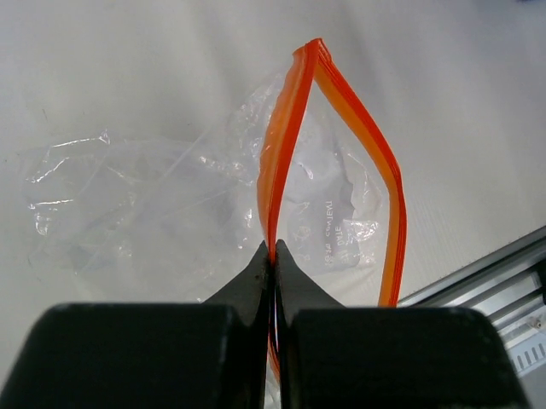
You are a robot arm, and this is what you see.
[request] What's the camera depth reading for point (106, 14)? Tell me briefly.
[reply] The distance between the lens and point (106, 14) is 12.7 inches.
[request] Please tell me the depth of point (140, 163) as seen from the camera. Tell me briefly.
[reply] The camera is separated from point (140, 163) by 12.8 inches.
[request] the depth at the zip-top bag at (153, 213)? Answer in a sentence.
[reply] The zip-top bag at (153, 213) is at a depth of 12.9 inches.
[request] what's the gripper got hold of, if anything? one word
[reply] Bag
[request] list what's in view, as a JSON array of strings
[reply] ["clear plastic bag with orange edging", "black gripper fingers", "pale flat surface", "silver metal rail"]
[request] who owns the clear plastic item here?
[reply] Can't tell from the photo.
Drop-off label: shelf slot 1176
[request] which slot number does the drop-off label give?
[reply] The label gives slot 1176.
